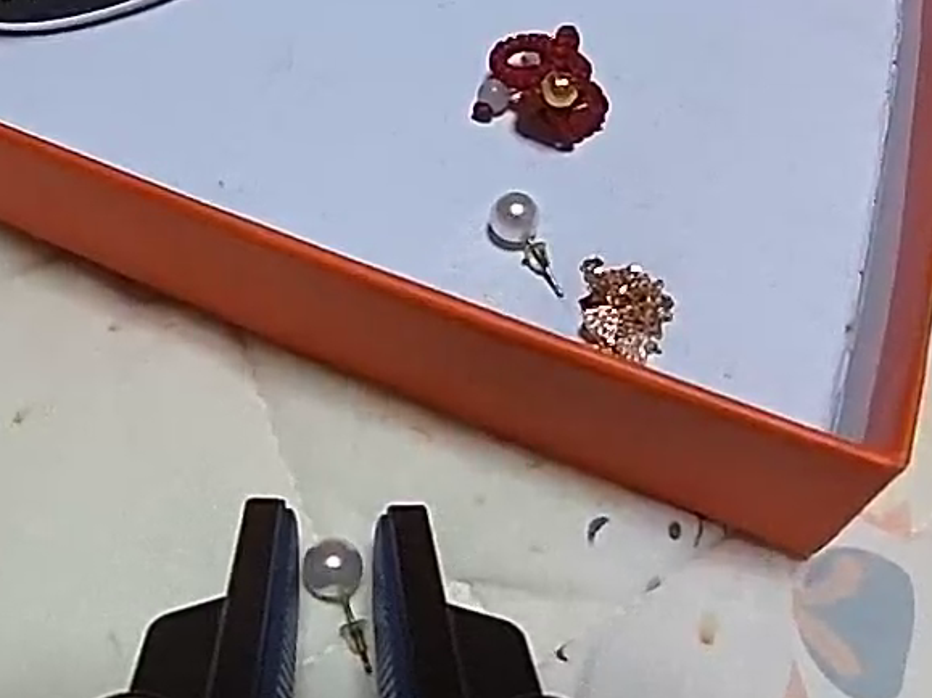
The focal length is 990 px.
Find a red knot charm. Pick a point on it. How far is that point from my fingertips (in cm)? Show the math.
Where the fingertips would meet: at (334, 538), depth ~ 12.9 cm
Red knot charm: at (549, 89), depth ~ 16.0 cm
Ahead = object depth - fingertip depth = 16.0 - 12.9 = 3.1 cm
Right of the fingertips ~ 3.6 cm
Down from the fingertips ~ -6.6 cm
Distance = sqrt(ahead**2 + right**2 + down**2) = sqrt(3.1**2 + 3.6**2 + (-6.6)**2) = 8.1 cm
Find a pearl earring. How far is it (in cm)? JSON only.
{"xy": [332, 574], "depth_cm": 12.4}
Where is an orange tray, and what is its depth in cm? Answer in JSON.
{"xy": [163, 237], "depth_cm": 13.4}
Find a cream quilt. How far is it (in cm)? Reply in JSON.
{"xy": [2, 414], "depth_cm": 14.1}
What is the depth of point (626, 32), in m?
0.183
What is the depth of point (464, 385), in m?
0.125
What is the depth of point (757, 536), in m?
0.120
